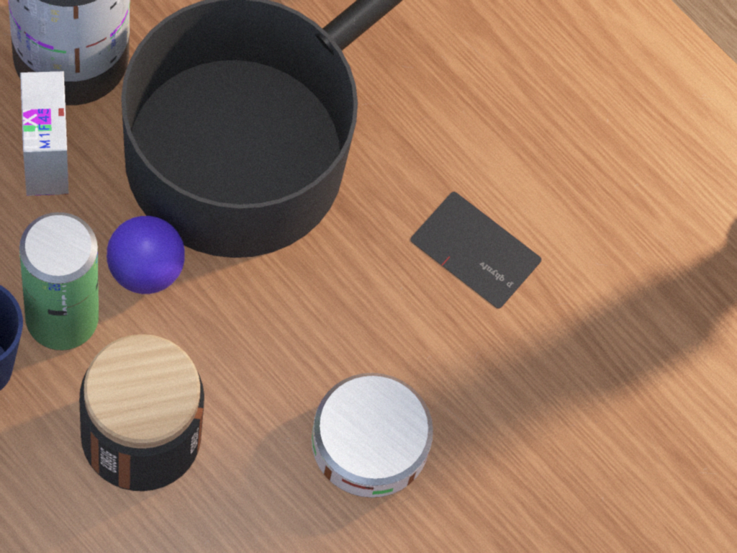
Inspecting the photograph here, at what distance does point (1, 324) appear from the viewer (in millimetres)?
1911

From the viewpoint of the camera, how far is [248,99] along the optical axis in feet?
6.677

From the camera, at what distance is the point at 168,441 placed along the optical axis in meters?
1.832

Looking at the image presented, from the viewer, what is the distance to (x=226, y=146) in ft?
6.622

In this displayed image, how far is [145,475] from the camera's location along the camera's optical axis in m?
1.874

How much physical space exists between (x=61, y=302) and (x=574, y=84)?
45.6cm

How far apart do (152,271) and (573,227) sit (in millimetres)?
324

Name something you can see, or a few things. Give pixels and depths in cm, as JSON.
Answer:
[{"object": "can", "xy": [371, 435], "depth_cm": 190.6}, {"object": "box", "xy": [44, 133], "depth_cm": 192.9}]

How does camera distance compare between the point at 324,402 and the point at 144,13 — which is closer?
the point at 324,402

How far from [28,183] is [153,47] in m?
0.135

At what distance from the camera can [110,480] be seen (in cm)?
190.0

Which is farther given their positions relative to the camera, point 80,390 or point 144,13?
point 144,13

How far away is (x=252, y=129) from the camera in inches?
79.75

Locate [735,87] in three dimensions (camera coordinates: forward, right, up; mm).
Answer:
(2080, 283, 146)

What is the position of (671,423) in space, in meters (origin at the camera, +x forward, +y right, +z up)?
(1.967, 0.221, -0.108)

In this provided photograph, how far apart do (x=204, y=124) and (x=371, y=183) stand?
0.438ft

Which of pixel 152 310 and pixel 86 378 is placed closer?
pixel 86 378

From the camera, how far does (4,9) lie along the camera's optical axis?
2051mm
